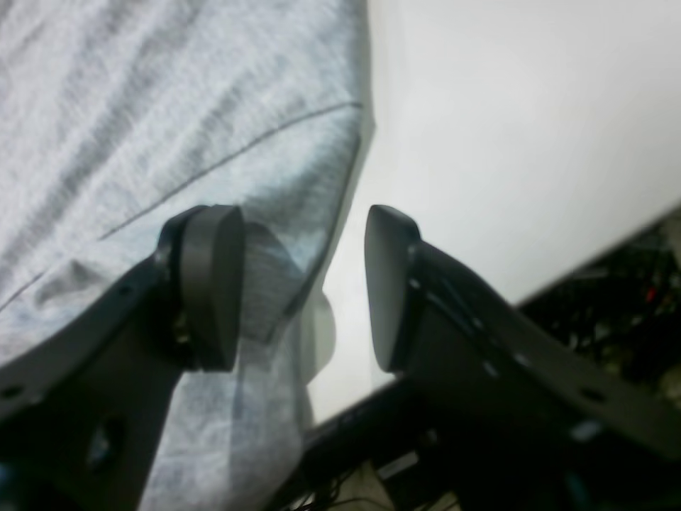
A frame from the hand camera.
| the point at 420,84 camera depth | 12.7 centimetres. |
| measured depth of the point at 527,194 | 11.1 centimetres. |
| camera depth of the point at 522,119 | 11.7 centimetres. |
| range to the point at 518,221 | 11.0 centimetres. |
